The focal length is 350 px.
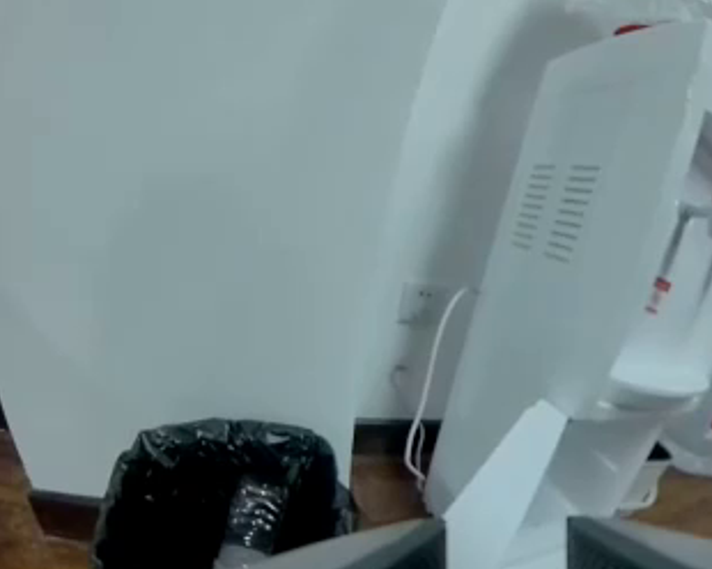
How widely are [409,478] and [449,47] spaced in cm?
84.6

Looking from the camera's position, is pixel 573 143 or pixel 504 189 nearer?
pixel 573 143

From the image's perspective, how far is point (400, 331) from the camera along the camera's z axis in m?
0.678

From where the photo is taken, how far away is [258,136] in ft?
1.167

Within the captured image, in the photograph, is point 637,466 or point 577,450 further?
point 577,450

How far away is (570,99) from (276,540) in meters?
0.637

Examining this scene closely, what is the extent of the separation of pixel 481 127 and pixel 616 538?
65.9cm

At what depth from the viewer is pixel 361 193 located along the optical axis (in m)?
0.377

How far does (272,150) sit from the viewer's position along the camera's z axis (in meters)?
0.360

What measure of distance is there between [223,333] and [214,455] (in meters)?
0.131

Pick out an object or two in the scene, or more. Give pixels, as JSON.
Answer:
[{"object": "door", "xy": [508, 489]}]

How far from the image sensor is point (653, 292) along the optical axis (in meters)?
0.280

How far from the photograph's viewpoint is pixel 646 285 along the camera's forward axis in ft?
0.784

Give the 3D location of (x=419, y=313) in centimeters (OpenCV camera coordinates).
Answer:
(12.0, 5.4, 67.0)

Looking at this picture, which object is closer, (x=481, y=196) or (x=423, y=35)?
(x=423, y=35)

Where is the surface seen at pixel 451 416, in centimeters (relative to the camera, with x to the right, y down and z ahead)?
(15.2, 22.2, 53.8)

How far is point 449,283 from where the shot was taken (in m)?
0.659

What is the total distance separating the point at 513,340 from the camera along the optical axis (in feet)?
1.323
